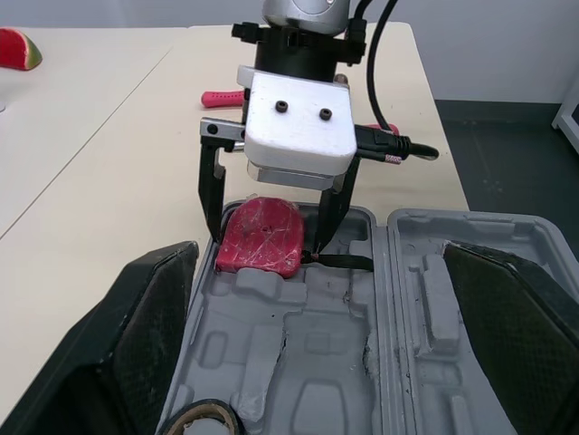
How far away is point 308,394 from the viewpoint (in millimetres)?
191

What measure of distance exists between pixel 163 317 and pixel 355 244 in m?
0.194

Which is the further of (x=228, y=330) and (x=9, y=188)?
(x=9, y=188)

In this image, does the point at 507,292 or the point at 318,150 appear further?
the point at 318,150

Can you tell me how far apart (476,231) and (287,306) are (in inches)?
5.72

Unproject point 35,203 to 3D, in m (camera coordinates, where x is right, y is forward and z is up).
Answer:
(-0.242, 0.327, 0.013)

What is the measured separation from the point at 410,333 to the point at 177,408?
0.134 m

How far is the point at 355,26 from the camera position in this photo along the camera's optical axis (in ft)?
0.632

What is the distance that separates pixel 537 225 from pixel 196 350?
9.47 inches

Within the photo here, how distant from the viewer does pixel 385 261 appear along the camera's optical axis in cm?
23.8

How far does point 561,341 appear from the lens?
0.191 feet

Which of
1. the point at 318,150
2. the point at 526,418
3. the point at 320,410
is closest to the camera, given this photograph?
the point at 526,418

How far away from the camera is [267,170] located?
0.156m

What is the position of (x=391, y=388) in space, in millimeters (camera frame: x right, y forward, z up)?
(50, 182, -88)

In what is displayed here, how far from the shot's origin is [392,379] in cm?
18.5

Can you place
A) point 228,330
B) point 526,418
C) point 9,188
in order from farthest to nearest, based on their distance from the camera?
point 9,188, point 228,330, point 526,418

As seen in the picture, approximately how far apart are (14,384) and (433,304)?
0.257m

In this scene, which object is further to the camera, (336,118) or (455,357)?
(455,357)

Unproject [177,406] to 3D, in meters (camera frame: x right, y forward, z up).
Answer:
(-0.061, 0.185, -0.100)

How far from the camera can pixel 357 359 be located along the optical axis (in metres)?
0.204

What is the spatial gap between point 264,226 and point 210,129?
89 millimetres

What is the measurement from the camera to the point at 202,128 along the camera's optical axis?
0.193m

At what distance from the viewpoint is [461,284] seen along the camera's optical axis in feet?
0.296
